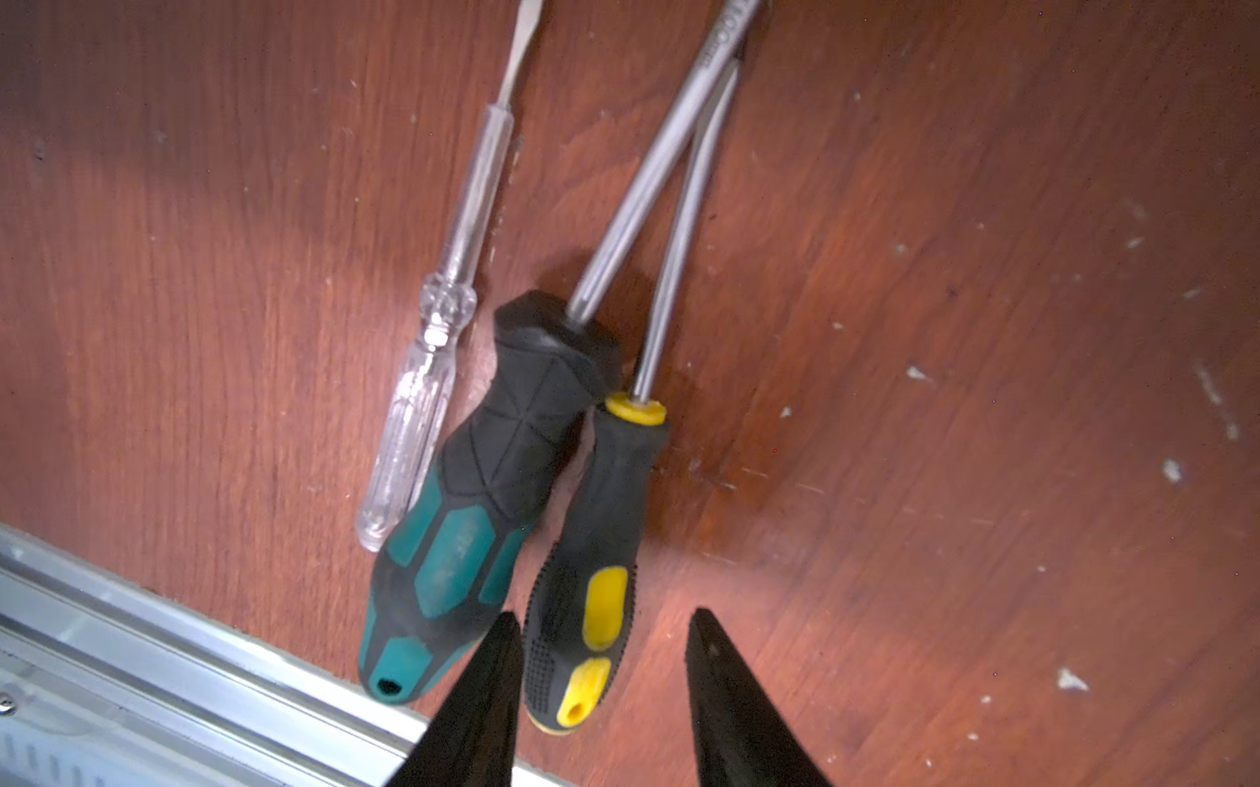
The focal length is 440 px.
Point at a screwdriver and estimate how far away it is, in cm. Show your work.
Position in the image: (443, 564)
Edge pixels: (495, 314), (618, 374)
Size in pixels = √((618 - 495)² + (374 - 314)²) = 137 px
Actual size ≈ 2.7 cm
Distance from the camera = focal length · actual size / size in pixels = 440 · 2.7 / 137 = 8.7 cm
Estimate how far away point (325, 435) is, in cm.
12.8
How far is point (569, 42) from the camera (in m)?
0.092
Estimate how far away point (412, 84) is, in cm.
9.9
